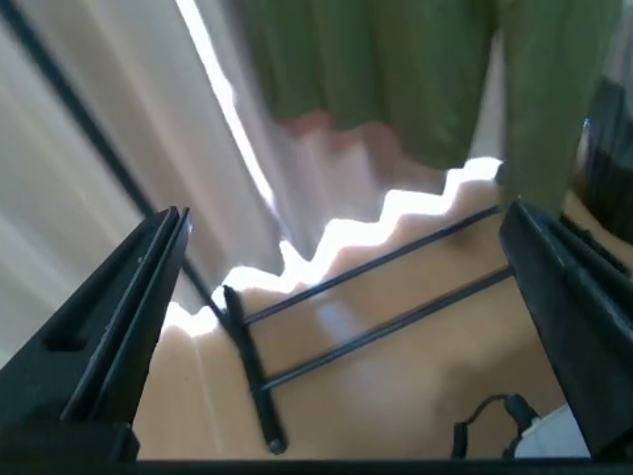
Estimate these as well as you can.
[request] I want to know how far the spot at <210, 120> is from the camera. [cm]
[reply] The camera is separated from the spot at <210, 120> by 67.8 centimeters.
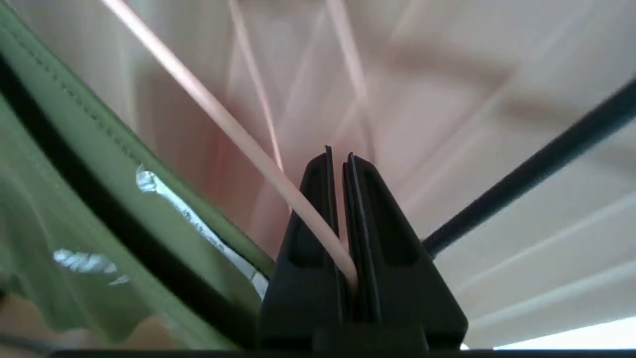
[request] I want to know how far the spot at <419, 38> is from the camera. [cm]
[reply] The camera is separated from the spot at <419, 38> by 37.1 centimeters.
